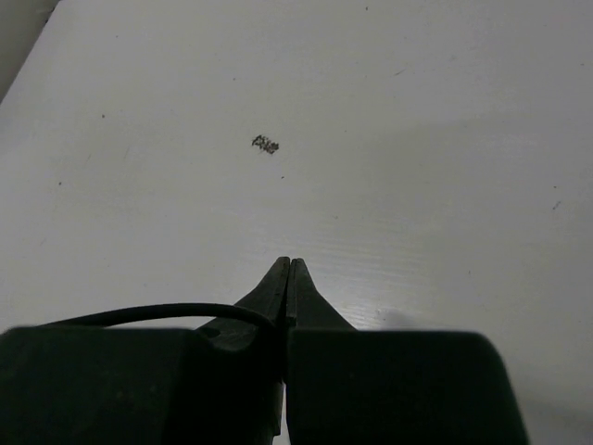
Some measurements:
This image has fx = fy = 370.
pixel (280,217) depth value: 27 cm.
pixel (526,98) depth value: 22 cm.
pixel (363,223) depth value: 24 cm.
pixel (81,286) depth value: 33 cm.
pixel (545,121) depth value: 21 cm.
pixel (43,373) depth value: 3 cm.
